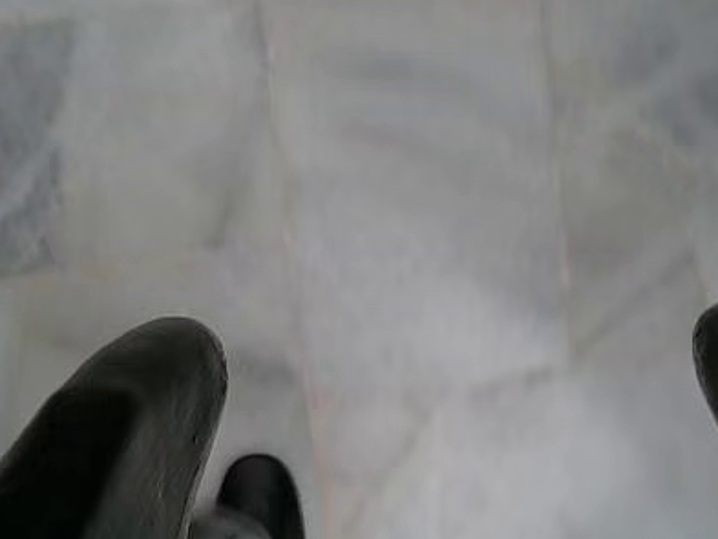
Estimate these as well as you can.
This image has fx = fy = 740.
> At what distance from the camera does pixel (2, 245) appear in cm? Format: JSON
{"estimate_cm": 66.3}
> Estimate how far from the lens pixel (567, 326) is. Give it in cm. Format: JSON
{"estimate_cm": 67.3}
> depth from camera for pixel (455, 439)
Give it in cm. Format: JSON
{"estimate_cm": 64.9}
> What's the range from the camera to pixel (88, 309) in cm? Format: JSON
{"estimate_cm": 65.5}
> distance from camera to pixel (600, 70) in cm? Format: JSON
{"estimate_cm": 72.9}
